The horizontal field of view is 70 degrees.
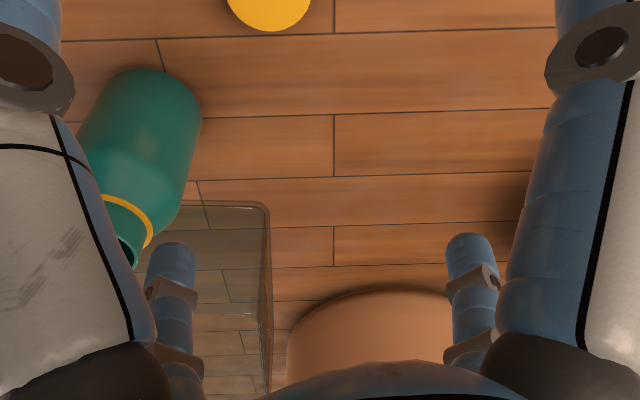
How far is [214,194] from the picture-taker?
1.252ft

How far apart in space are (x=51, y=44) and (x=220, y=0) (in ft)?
0.742

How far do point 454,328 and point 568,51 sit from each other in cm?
8.8

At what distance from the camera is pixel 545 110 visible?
0.330m

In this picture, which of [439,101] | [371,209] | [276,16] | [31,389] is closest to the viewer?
[31,389]

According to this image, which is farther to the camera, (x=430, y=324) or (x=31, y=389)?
(x=430, y=324)

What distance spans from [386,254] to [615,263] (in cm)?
40.3

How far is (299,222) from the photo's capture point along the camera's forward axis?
0.409 m

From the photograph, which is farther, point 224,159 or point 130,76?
point 224,159

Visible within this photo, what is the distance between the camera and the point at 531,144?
352 mm

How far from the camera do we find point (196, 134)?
0.997ft

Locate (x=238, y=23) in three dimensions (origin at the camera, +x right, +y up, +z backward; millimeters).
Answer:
(-50, 107, -280)

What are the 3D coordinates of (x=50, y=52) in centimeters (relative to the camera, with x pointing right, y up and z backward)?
(-3.6, 2.0, -6.2)

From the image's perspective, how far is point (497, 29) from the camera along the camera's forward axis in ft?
0.939

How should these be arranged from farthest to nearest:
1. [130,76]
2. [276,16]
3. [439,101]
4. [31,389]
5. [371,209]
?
1. [371,209]
2. [439,101]
3. [130,76]
4. [276,16]
5. [31,389]

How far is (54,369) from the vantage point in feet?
0.146

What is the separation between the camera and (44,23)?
0.066 metres

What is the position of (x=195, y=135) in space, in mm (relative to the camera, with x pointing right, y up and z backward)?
(-82, 42, -301)

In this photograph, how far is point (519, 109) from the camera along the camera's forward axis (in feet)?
1.078

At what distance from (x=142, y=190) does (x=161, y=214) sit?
19 millimetres

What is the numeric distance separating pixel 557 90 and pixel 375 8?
9.33 inches

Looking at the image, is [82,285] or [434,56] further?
[434,56]

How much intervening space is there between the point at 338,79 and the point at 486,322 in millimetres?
219
